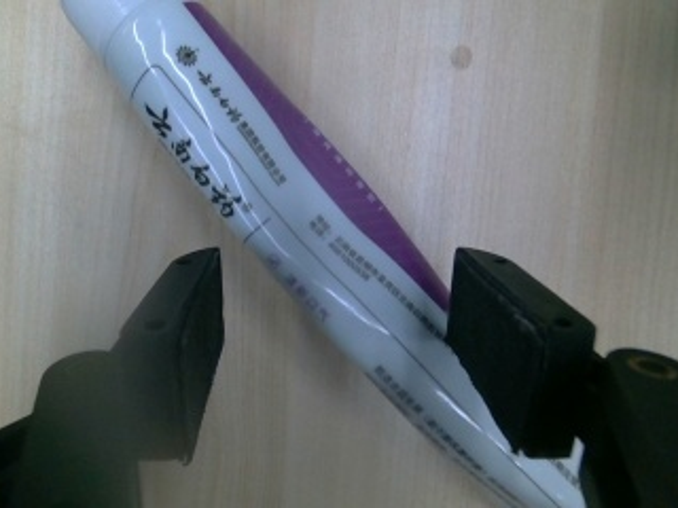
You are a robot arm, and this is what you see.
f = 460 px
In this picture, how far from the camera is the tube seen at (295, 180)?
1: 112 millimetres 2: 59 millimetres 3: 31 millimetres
1
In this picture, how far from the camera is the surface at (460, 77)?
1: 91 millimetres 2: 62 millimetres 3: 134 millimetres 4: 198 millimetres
3
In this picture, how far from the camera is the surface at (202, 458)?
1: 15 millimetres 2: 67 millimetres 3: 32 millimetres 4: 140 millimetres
4
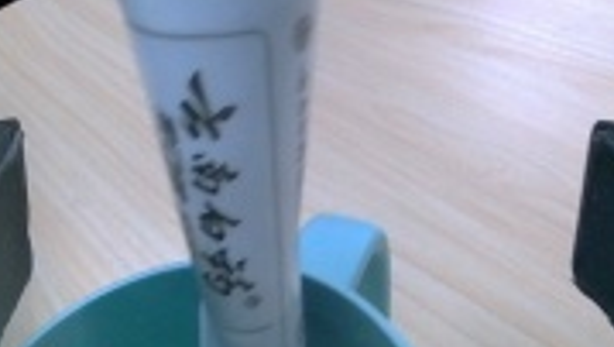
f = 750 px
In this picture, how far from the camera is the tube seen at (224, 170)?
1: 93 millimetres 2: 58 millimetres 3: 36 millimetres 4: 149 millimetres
1
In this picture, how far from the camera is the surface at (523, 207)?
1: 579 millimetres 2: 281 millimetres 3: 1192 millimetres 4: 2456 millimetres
2
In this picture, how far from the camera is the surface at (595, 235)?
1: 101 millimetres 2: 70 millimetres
1
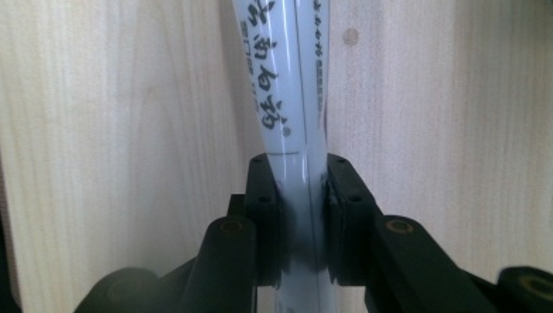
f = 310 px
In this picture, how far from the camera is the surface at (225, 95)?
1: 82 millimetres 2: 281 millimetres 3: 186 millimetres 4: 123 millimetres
4
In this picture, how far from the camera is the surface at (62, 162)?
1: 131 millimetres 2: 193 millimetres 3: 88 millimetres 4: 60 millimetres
1
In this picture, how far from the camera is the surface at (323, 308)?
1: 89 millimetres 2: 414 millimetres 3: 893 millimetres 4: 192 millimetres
1
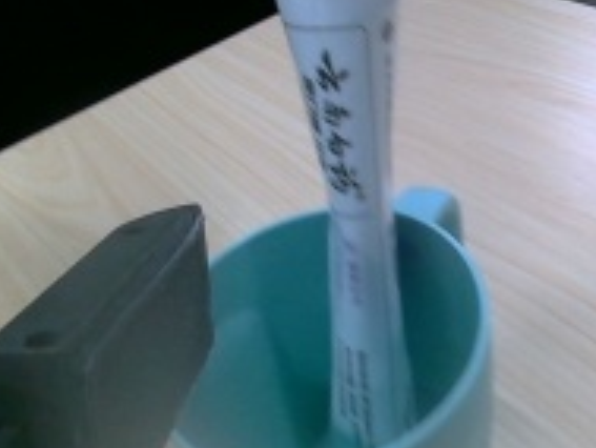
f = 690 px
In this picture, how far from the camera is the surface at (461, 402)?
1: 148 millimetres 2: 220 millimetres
1
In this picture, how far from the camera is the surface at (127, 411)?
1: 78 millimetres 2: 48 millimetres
1
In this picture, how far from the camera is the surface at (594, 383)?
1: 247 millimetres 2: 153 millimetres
1
